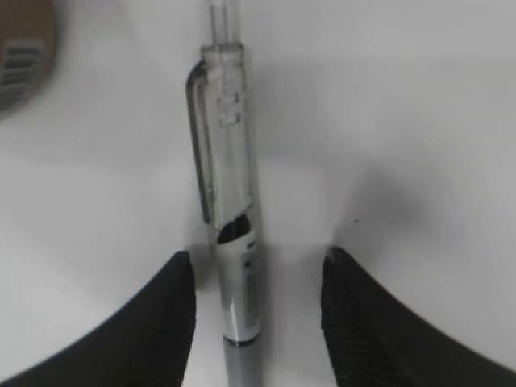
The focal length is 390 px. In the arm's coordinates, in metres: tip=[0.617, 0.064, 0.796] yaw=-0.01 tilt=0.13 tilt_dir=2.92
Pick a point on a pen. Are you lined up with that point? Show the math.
Pen: at (230, 243)
Spot straight below the gripper: (255, 261)
Offset right in the picture ≈ -0.006 m
Offset up in the picture ≈ 0.012 m
Picture right, in the arm's axes = (cos(yaw), sin(yaw)) = (cos(-0.01), sin(-0.01)) = (1.000, -0.010)
Picture up, in the arm's axes = (-sin(yaw), cos(yaw)) = (0.010, 1.000)
Move = offset right × picture right + offset up × picture up = -0.006 × (1.000, -0.010) + 0.012 × (0.010, 1.000) = (-0.006, 0.012) m
Goal = tip + move = (0.617, 0.064) + (-0.006, 0.012) = (0.611, 0.076) m
Length of the move = √((-0.006)² + 0.012²) = 0.013 m
Lined up (within 0.02 m)? 0.013 < 0.02, so yes
